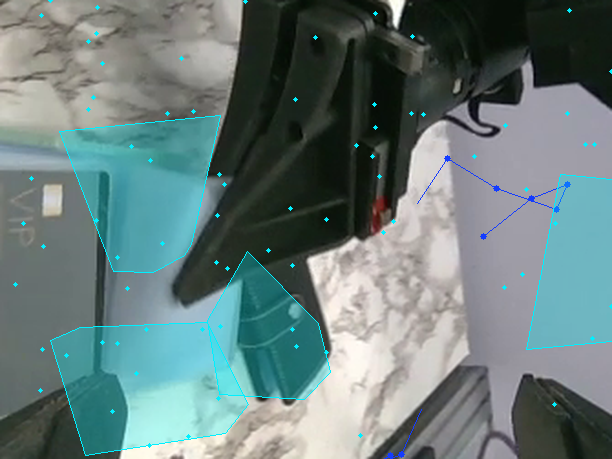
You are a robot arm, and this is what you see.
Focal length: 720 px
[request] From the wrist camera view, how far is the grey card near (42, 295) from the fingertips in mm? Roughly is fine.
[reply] 155 mm
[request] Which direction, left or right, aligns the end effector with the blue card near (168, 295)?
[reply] Left
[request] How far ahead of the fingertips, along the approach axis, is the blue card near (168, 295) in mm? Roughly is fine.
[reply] 107 mm
